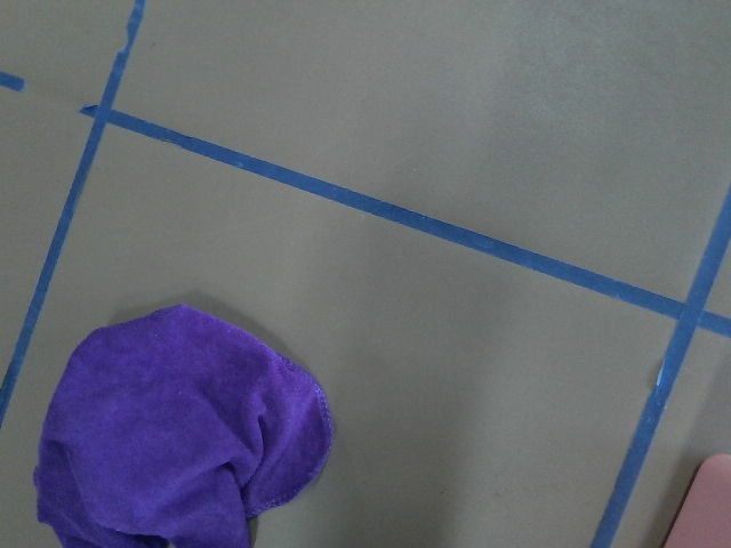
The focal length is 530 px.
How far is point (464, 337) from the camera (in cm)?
32.0
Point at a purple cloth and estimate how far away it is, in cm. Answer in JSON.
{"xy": [184, 428], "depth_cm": 32.1}
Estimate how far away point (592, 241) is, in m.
0.307
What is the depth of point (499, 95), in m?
0.319
